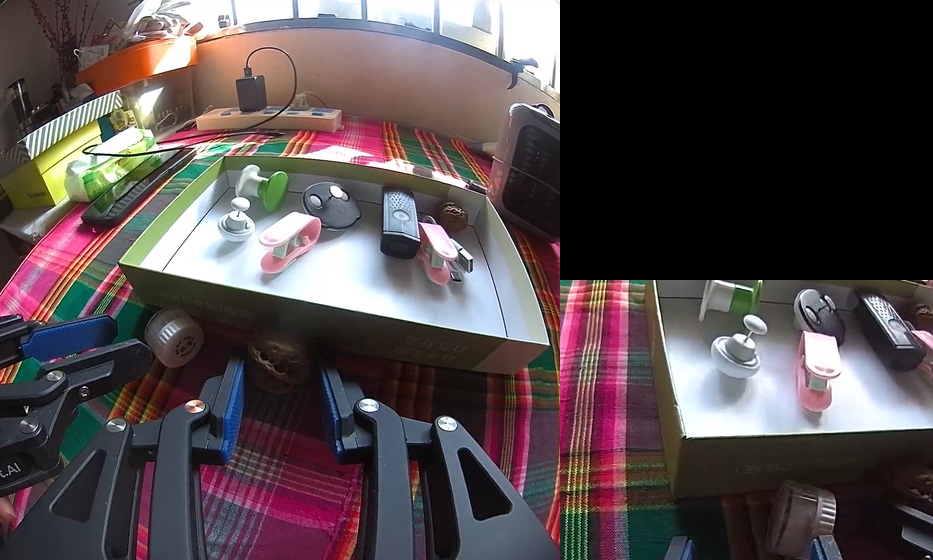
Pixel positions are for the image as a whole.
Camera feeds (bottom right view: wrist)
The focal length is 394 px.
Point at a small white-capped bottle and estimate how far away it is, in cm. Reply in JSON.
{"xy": [801, 518], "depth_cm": 12.9}
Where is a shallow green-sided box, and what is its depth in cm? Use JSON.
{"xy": [816, 460], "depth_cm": 15.0}
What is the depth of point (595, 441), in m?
0.16
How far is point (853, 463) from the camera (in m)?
0.16
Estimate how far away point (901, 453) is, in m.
0.16
